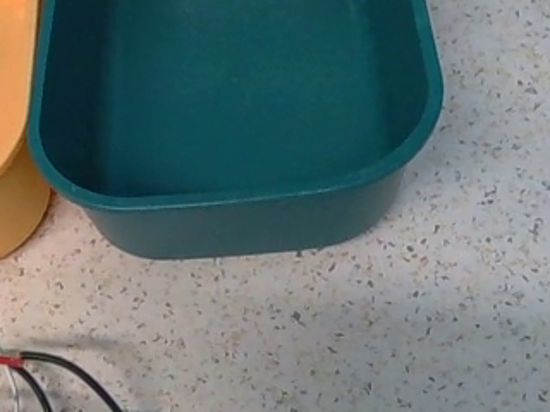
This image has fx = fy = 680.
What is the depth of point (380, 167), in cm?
23.8
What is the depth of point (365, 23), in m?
0.35
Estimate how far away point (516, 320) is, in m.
0.27
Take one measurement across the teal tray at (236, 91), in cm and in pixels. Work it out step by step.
Actual span ~ 16.4 cm
Edge pixels: (36, 62), (437, 62)
Span in the image = 437 - 36 = 401 px
